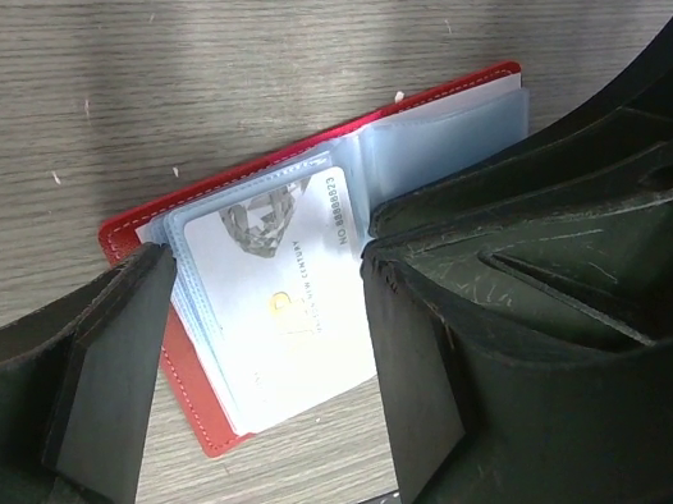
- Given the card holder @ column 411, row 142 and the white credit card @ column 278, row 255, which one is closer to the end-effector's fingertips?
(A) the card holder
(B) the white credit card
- B
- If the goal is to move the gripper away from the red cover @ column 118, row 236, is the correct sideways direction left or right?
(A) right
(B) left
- A
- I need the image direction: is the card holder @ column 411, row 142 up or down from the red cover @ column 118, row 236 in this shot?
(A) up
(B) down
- A
